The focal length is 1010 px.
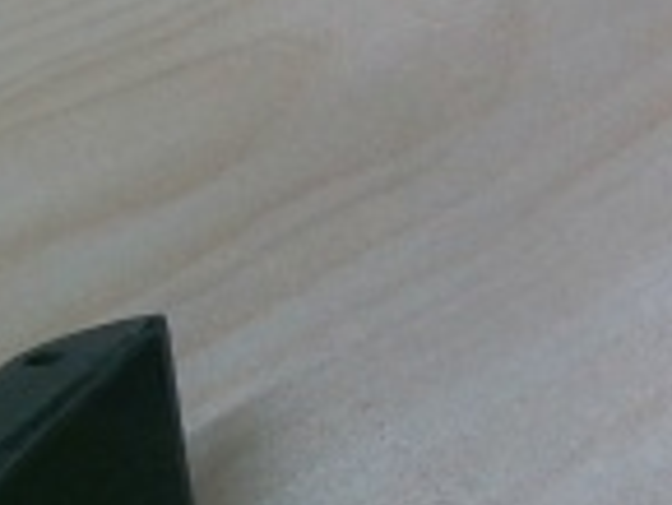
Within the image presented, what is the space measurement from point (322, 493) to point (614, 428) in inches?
1.22

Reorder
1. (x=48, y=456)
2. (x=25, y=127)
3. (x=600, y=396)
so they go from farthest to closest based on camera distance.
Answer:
1. (x=25, y=127)
2. (x=600, y=396)
3. (x=48, y=456)

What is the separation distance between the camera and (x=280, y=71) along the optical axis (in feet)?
0.438

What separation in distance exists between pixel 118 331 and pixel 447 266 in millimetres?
42

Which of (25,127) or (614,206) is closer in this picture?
(614,206)

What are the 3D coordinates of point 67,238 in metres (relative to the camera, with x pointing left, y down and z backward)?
(0.030, -0.001, -0.127)

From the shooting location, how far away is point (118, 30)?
0.141 m

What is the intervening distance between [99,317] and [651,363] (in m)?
0.062

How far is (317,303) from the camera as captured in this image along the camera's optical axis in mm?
117

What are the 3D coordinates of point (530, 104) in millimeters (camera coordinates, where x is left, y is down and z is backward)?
(-24, -18, -124)

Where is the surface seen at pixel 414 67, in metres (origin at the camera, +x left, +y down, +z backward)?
(-0.010, -0.024, -0.130)

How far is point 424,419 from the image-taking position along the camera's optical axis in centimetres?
10.8

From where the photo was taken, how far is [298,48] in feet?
0.442

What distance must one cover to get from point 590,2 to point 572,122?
19 mm

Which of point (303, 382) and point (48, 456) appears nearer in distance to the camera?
point (48, 456)

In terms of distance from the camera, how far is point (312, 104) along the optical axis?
0.130 m

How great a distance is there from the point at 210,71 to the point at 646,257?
0.198 ft

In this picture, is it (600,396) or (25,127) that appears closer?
(600,396)

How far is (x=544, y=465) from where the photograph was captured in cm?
10.2

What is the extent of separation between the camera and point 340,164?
125 mm

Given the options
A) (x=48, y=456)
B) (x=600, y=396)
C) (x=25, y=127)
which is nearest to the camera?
(x=48, y=456)

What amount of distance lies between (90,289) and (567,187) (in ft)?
0.183

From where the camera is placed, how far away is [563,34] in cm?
12.8
